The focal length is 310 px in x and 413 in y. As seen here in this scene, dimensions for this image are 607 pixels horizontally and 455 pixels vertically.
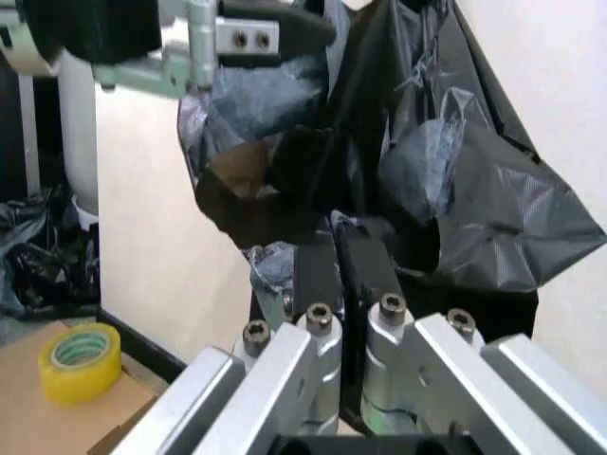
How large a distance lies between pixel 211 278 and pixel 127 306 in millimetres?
267

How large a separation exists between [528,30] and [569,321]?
0.820 feet

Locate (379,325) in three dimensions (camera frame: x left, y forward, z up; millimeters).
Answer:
(-23, 84, -20)

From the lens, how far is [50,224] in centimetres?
94.4

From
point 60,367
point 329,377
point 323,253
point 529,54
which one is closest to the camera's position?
point 329,377

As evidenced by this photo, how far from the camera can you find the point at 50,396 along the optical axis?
0.507 meters

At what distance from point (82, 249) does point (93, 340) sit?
40.3cm

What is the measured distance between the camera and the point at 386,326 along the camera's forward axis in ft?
0.276

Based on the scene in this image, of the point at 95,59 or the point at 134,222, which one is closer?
the point at 95,59

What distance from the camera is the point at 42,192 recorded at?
98.5 cm

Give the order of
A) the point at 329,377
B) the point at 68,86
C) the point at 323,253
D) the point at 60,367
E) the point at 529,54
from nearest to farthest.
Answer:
the point at 329,377
the point at 323,253
the point at 529,54
the point at 60,367
the point at 68,86

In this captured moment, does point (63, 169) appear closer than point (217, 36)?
No

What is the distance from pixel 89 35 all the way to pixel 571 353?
0.492 m

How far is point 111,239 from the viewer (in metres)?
0.686

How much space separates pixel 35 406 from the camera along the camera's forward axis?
1.629ft

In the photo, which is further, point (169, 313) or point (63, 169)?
point (63, 169)

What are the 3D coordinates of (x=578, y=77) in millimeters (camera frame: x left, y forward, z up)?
(-293, 317, 117)

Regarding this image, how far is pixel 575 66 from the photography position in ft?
1.039

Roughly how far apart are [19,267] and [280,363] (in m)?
0.993

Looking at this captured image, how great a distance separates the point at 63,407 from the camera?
503 millimetres

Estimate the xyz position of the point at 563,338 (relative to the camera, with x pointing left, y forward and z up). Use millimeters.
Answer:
(-310, 352, -98)

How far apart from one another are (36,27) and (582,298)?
492 mm

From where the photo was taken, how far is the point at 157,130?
0.579 metres
